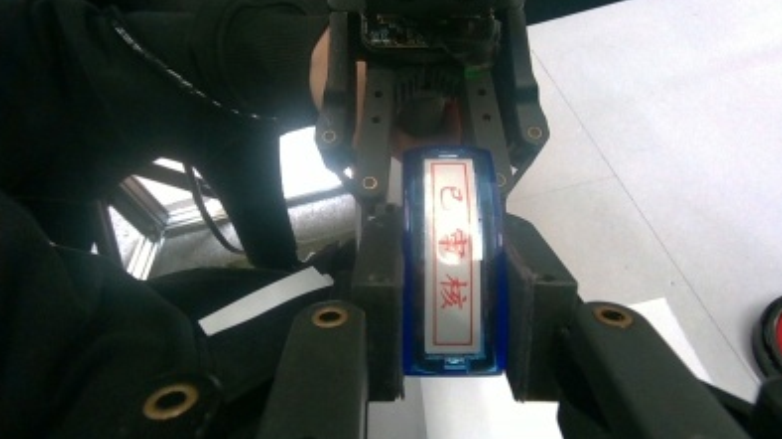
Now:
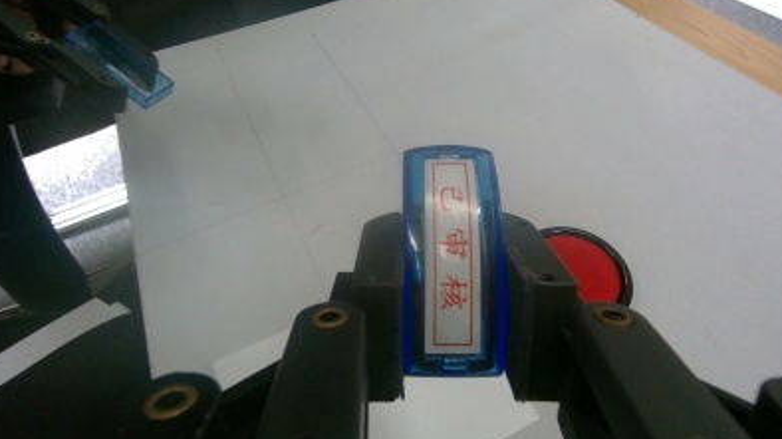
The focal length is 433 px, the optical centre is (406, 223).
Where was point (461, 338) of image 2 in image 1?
moved
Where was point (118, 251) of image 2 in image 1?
[303, 228]
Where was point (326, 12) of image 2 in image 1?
[548, 28]
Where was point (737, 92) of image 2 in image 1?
out of view
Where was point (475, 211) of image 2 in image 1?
moved
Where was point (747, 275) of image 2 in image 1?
out of view
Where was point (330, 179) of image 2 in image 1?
[541, 195]
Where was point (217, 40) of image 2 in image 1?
hidden
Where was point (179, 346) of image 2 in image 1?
hidden
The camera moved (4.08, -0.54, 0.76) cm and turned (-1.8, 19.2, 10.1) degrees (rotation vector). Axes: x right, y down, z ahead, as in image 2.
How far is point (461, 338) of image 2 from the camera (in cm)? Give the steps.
Same point in image 1: it moved, so can't triangulate
Depth by eye ≈ 8.8 cm
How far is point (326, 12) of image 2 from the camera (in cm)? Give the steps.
Same point in image 1: (548, 28)
Lens distortion: small
Corrected for the turn = (548, 28) rotated by (1.8, -19.2, -10.1) degrees = (364, 10)
Parallax in x = 364 - 326 = 38 px
Pixels from centre = 364 - 406 = -42 px
Depth = (focal length × move right - pixels from centre × move ahead) / parallax = (433 × 4.08 - (-42) × 0.76) / 38 = (1766.64 - (-31.92)) / 38 = 1798.56 / 38 = 47.3 cm
